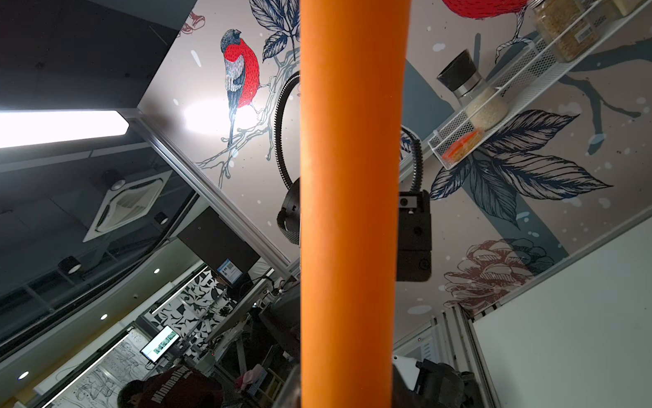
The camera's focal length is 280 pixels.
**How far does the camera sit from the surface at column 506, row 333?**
around 54.7 centimeters

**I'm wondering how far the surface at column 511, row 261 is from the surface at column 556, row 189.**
around 18.3 centimeters

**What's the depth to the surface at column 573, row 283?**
around 51.1 centimeters

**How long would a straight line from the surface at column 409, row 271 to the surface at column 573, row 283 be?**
around 54.2 centimeters

